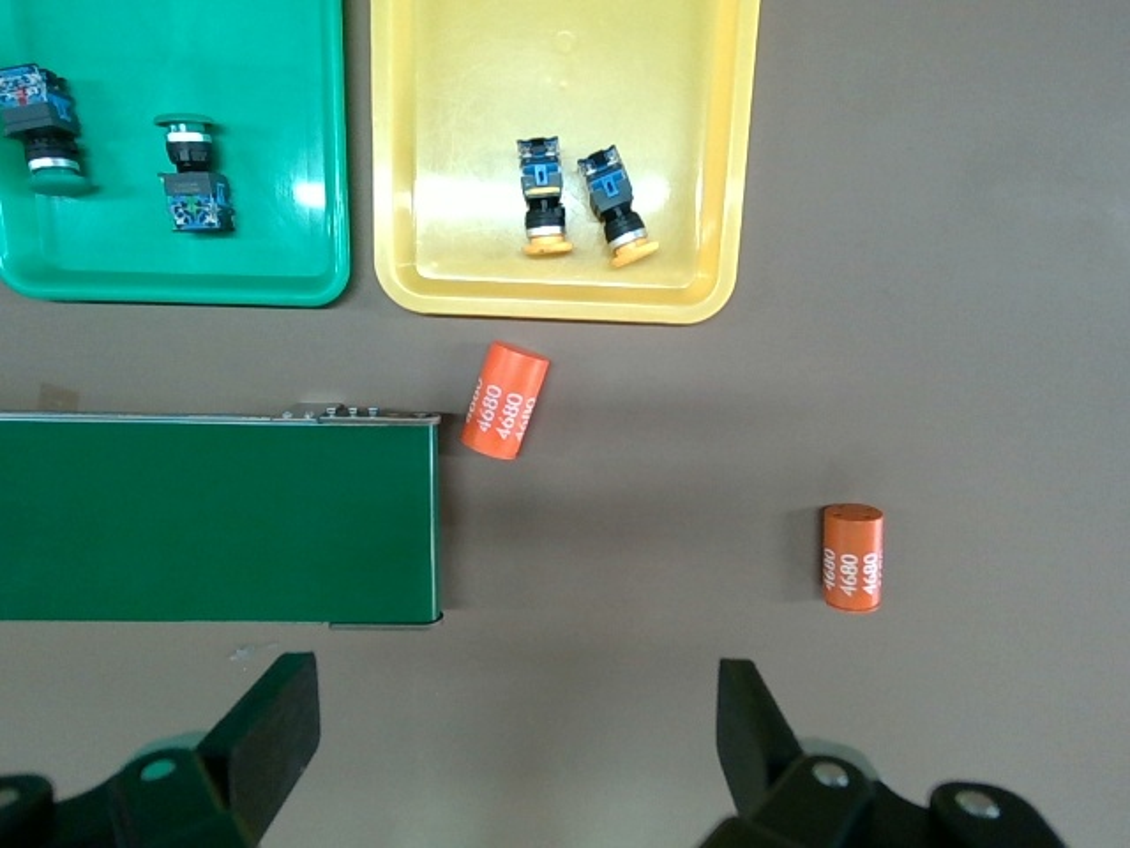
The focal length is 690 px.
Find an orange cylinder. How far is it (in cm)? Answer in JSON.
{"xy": [853, 525], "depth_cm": 54.3}
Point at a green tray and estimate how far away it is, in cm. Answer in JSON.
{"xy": [253, 66], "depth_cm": 48.8}
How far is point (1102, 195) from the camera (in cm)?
53.1
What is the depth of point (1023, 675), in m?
0.615
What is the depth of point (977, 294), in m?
0.543
